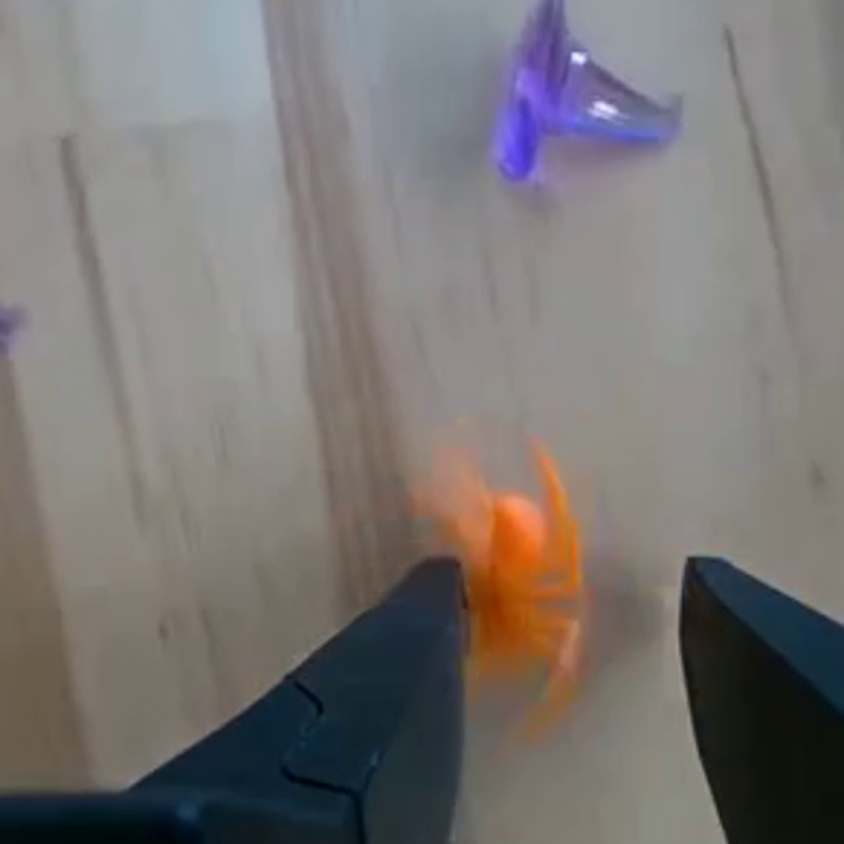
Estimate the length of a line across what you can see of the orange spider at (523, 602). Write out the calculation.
True span ≈ 2.9 cm
Opposite edges: (489, 486), (556, 714)
Apparent span = √((556 − 489)² + (714 − 486)²) = 238 px
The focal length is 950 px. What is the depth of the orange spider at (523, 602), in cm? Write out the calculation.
Distance from the camera = focal length × true span ÷ apparent span = 950 × 2.9 ÷ 238 = 11.6 cm
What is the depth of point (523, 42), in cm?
11.8
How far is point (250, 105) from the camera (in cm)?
11.5
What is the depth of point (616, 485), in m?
0.116
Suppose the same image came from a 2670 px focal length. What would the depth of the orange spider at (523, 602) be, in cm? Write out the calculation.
Distance from the camera = focal length × true span ÷ apparent span = 2670 × 2.9 ÷ 238 = 32.5 cm
